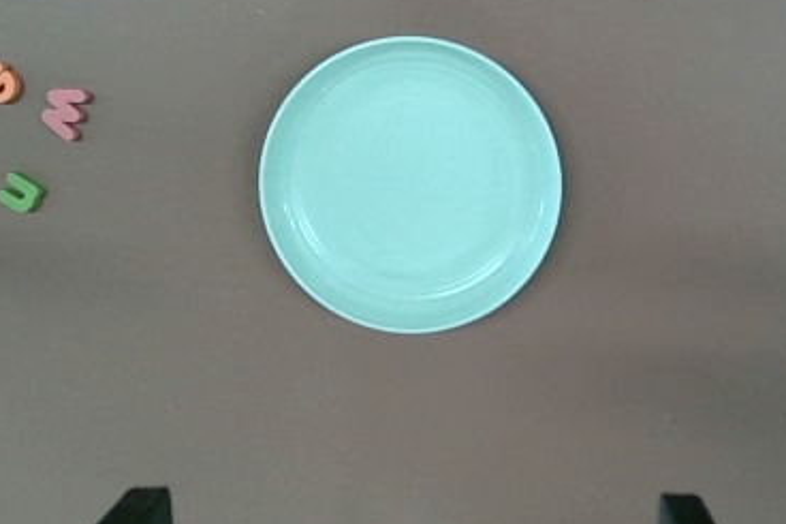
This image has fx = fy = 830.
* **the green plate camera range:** 56.2 cm
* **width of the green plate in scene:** 19.8 cm
